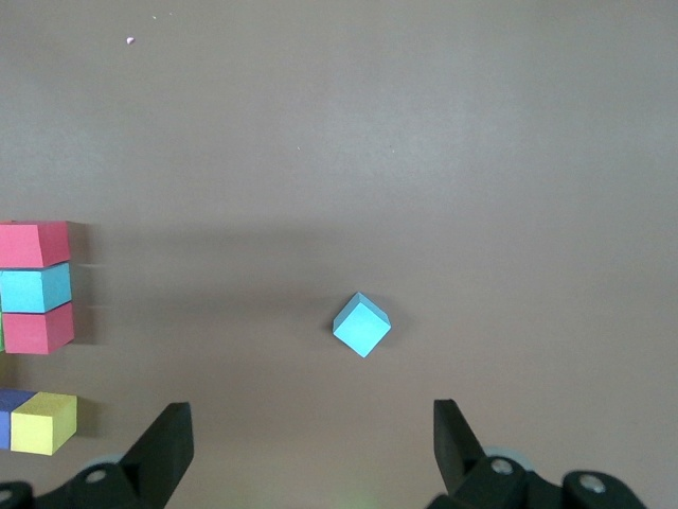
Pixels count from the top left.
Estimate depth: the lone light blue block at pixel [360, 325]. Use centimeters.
57.8 cm
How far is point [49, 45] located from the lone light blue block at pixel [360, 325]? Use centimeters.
58.1 cm
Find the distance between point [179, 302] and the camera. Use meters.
0.630 m
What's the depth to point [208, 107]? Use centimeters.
57.9 cm
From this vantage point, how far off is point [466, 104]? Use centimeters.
58.1 cm
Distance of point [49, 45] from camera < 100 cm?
yes
